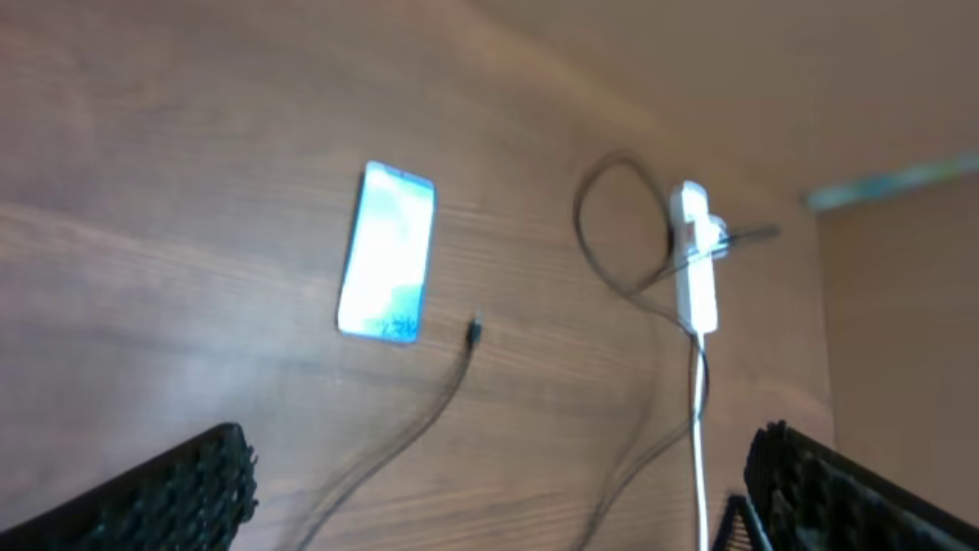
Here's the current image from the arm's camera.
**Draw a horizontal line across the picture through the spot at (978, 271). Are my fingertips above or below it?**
In the picture, the fingertips are below the spot at (978, 271).

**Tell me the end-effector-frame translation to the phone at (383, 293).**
The gripper should go 9.7 cm left, 14.0 cm down and 32.7 cm forward.

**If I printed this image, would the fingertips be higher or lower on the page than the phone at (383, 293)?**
In the image, the fingertips appear lower than the phone at (383, 293).

